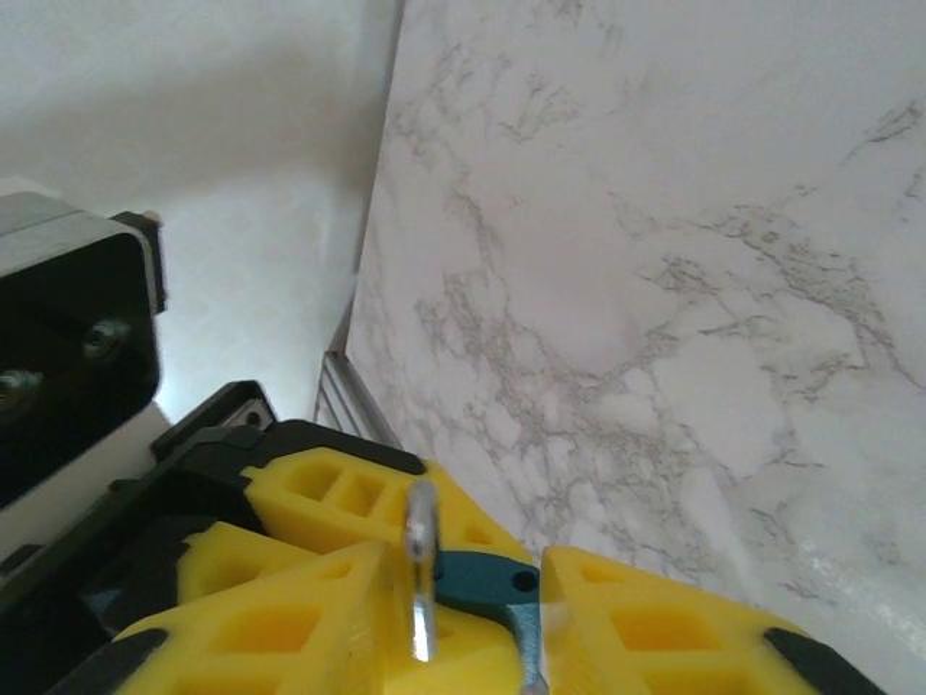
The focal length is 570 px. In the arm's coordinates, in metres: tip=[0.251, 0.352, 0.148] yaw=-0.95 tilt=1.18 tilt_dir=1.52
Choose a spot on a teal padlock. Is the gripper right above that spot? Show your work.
Teal padlock: at (483, 581)
Going straight down, the gripper lands at: (900, 526)
Error right in the image: about -0.009 m
Error up in the image: about -0.004 m
Image right, in the arm's axes = (cos(yaw), sin(yaw)) = (cos(-0.95), sin(-0.95)) = (0.582, -0.813)
Image up, in the arm's axes = (-sin(yaw), cos(yaw)) = (0.813, 0.582)
Move = error right * image right + error up * image up = -0.009 * (0.582, -0.813) + (-0.004) * (0.813, 0.582) = (-0.008, 0.005) m
Goal = tip + move = (0.251, 0.352) + (-0.008, 0.005) = (0.243, 0.357) m
Length of the move = sqrt((-0.008)^2 + 0.005^2) = 0.009 m
Lined up (within 0.02 m)? 0.009 < 0.02, so yes
